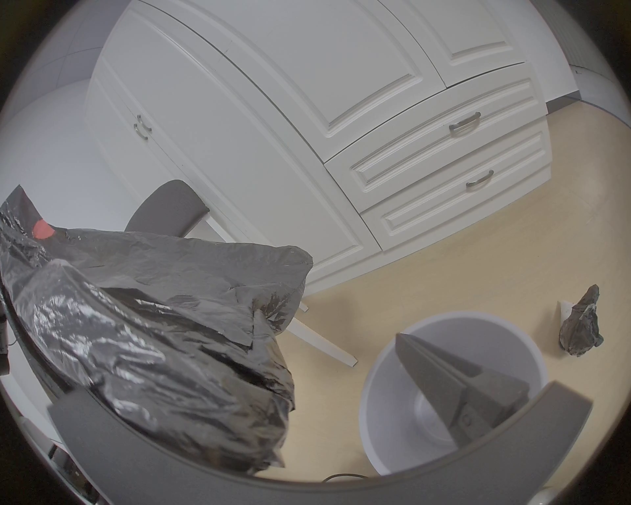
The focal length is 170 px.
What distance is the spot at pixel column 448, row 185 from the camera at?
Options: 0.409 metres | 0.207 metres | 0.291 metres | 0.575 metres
0.409 metres
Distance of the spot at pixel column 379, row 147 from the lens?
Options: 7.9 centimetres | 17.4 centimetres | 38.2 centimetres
38.2 centimetres
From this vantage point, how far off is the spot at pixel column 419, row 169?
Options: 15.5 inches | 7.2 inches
15.5 inches
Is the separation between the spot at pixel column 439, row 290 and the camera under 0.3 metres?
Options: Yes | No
No
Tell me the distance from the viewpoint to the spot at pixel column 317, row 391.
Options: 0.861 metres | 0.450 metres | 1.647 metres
0.450 metres
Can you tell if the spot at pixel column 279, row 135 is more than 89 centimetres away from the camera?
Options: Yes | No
No
